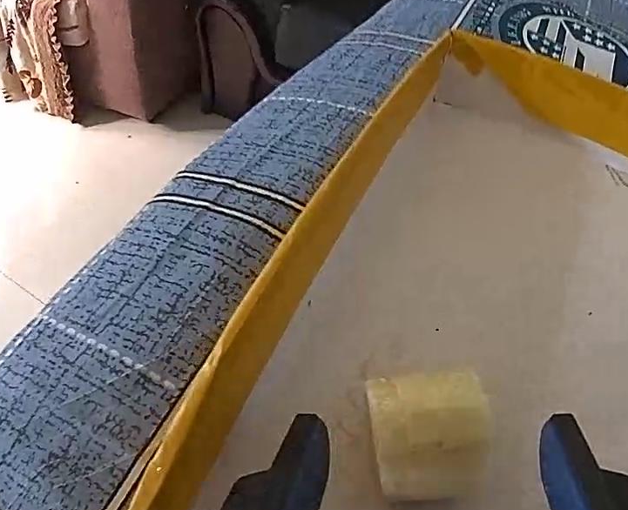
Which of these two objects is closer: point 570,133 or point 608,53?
point 570,133

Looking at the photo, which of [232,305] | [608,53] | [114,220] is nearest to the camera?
[232,305]

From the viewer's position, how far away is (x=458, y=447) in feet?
0.415

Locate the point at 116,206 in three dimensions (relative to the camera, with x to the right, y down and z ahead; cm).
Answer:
(-48.9, -12.0, 125.0)

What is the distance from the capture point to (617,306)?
0.190 metres

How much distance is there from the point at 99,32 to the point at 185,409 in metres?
1.349

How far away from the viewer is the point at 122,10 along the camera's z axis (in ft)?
3.666

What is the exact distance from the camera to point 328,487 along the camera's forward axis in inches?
5.84

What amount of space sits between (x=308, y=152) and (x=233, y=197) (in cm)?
4.1

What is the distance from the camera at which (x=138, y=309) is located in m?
0.181

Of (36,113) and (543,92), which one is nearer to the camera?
(543,92)

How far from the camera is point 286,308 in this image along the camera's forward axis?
0.170 m

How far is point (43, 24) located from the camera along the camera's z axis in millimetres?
1213

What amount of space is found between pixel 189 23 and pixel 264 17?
0.805ft

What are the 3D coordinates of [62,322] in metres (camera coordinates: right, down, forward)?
(-0.094, 0.023, 0.180)

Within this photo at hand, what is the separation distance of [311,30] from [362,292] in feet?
3.426

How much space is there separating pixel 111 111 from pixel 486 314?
4.967 feet

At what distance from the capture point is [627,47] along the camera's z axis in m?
0.317

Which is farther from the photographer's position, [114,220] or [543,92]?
[114,220]

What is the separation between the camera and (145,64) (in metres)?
1.249

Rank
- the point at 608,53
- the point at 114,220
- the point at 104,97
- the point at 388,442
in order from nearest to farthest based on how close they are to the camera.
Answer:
the point at 388,442
the point at 608,53
the point at 114,220
the point at 104,97

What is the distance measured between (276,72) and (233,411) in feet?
3.871

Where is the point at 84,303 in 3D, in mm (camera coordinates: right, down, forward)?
(-86, 16, 185)
